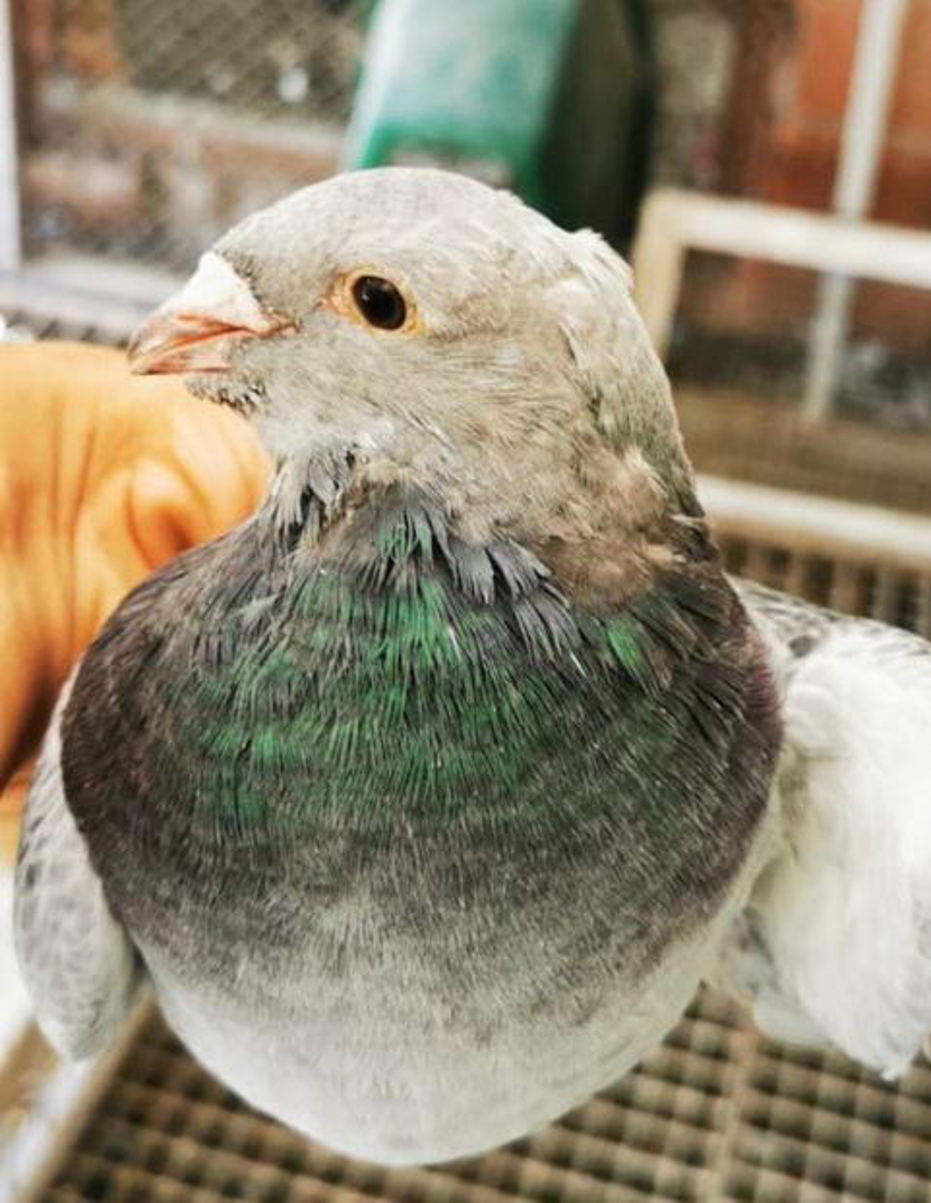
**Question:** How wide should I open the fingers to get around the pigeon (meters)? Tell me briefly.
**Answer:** The real-world width of the pigeon is close to 0.100 meters.

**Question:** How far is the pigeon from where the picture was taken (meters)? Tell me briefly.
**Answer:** In this image, the depth of the pigeon is roughly 0.288 meters.

